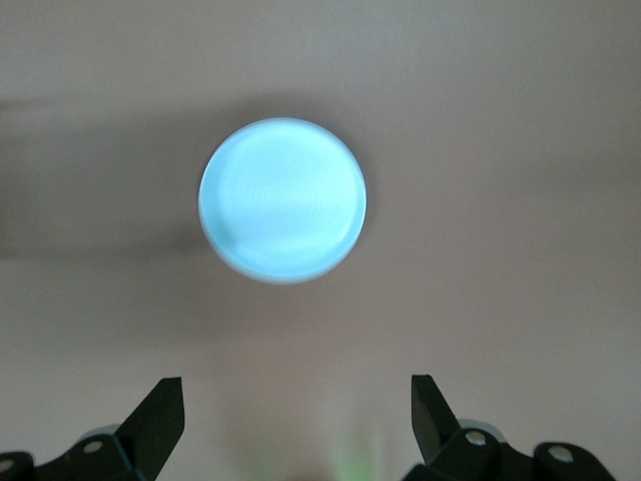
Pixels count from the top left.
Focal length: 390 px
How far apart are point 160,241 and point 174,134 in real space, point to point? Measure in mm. Around 126 millimetres, point to point.
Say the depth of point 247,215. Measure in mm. The camera is 447 millimetres from point 247,215.
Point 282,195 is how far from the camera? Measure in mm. About 440 millimetres.
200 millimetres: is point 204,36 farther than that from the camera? yes
